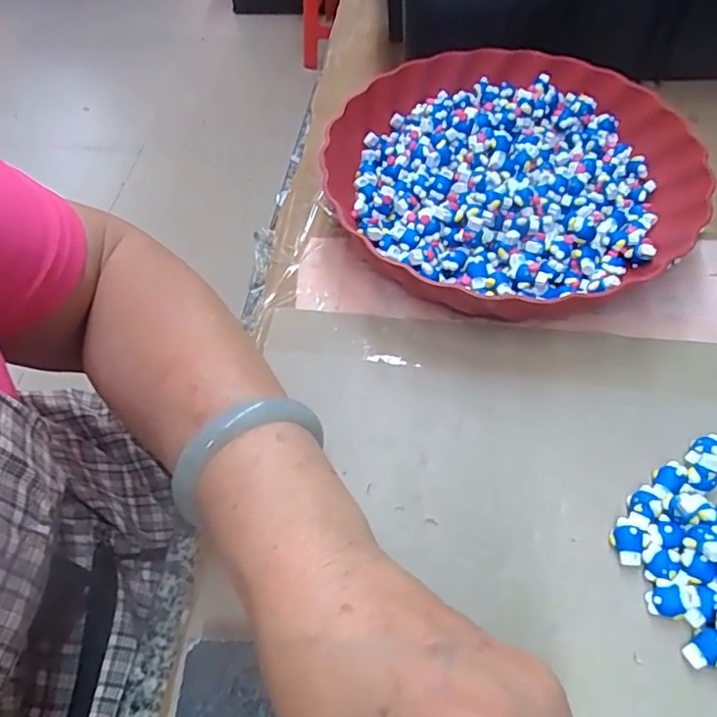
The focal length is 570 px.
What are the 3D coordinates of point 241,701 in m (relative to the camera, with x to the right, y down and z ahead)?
(-0.047, 0.139, 0.229)

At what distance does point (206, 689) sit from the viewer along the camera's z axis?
0.763 ft

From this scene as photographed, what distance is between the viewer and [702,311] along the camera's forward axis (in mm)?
359

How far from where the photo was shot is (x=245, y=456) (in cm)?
21.0

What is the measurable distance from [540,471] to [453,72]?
12.36 inches

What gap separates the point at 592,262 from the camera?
0.358 metres

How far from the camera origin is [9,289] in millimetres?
242

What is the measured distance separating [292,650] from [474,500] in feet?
0.511

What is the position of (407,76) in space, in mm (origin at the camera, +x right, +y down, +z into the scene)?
(38, -216, 445)

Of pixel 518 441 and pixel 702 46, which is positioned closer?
pixel 518 441

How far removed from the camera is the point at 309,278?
38.6 cm

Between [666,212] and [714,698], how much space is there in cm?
29.2

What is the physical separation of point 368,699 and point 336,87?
50.7 centimetres

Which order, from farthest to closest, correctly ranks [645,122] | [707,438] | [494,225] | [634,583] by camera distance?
[645,122], [494,225], [707,438], [634,583]

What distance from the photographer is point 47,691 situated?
0.889 ft

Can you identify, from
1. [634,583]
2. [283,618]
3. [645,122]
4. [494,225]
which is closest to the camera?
[283,618]

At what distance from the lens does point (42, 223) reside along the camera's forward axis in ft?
0.834

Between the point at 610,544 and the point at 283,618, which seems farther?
the point at 610,544

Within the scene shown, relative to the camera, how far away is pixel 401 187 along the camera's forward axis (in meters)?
0.398

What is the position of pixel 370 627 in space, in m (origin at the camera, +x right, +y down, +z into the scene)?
(0.003, 0.075, 0.157)

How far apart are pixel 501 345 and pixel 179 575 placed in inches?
8.64

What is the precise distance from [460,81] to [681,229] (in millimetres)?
196

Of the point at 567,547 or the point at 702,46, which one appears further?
the point at 702,46
